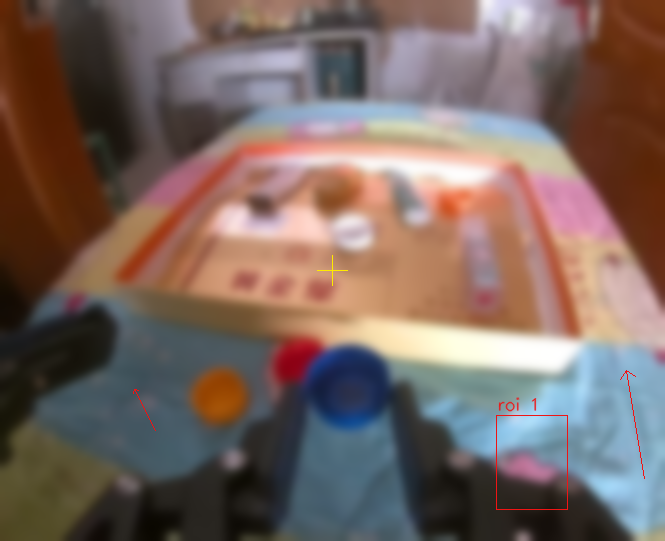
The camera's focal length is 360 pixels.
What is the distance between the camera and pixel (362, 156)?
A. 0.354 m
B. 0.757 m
A

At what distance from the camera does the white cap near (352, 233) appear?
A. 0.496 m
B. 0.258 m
B

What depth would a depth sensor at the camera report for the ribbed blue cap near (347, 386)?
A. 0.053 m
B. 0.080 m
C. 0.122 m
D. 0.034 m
C

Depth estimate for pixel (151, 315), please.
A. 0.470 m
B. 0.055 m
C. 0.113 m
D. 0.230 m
D

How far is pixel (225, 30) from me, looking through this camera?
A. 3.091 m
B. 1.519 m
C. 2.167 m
B

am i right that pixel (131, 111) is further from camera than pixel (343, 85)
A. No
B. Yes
B

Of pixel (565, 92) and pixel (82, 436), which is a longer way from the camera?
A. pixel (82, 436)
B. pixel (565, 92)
B

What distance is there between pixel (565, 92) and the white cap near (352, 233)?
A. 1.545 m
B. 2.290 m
A

